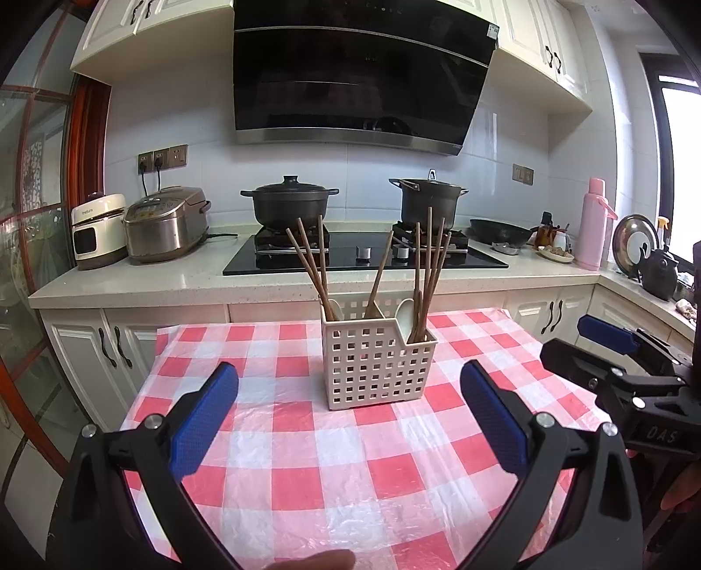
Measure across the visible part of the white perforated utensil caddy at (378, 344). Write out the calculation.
Physical span ~ 14.9 cm
Edge pixels: (375, 298), (384, 403)
Span in the image = sqrt((384 - 375)**2 + (403 - 298)**2) = 105 px
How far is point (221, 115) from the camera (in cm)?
84.3
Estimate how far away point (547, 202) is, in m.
1.241
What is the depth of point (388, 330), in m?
0.312
